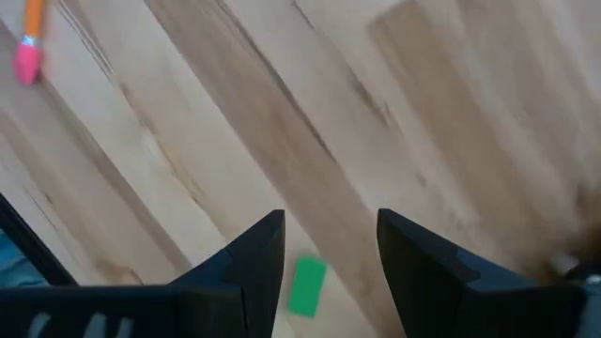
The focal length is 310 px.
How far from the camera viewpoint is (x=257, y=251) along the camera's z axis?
7.3cm

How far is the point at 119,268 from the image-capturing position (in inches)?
9.15

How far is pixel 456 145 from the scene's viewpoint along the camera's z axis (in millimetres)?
182

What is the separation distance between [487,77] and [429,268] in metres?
0.146

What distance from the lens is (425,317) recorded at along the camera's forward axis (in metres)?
0.073

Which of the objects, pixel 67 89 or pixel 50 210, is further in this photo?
pixel 50 210

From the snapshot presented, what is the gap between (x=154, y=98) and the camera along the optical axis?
197 millimetres

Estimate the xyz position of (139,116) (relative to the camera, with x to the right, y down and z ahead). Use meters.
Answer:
(-0.111, -0.035, 0.201)

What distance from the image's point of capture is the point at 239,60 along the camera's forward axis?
18.5cm

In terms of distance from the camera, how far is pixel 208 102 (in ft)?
0.635

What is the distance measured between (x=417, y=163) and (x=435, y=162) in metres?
0.011

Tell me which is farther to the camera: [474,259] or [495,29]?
[495,29]

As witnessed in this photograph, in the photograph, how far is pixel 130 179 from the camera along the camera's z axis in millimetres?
213

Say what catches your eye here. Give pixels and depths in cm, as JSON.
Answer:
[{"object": "green eraser", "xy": [306, 285], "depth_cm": 21.3}]

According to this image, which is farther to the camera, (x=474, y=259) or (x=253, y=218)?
(x=253, y=218)

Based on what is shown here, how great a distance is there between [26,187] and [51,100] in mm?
72

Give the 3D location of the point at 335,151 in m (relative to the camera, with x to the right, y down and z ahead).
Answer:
(0.018, -0.012, 0.191)

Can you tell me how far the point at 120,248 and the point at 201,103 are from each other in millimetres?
129
